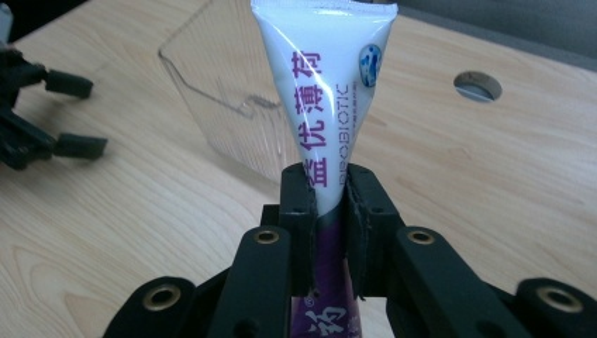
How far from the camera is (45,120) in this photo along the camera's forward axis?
333mm

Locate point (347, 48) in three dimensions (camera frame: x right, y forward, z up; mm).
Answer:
(13, 79, 32)

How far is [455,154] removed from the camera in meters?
0.29

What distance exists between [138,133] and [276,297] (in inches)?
12.42

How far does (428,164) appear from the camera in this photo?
0.28 meters

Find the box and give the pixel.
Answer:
[231,104]

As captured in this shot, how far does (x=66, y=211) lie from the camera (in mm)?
272

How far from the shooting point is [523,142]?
29.0 cm

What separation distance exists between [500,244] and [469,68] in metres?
0.21

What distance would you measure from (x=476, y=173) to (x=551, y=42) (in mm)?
1368

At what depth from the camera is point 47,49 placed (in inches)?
15.79

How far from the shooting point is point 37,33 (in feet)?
1.39

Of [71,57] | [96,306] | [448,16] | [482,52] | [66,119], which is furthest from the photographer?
[448,16]

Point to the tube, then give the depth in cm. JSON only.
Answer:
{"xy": [327, 92], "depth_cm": 8.1}

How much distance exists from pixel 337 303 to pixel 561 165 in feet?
0.96

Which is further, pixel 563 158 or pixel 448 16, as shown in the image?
pixel 448 16

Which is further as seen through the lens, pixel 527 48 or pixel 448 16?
pixel 448 16

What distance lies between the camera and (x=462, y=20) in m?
1.32

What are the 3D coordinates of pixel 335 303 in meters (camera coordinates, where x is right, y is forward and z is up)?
(0.012, 0.095, -0.042)
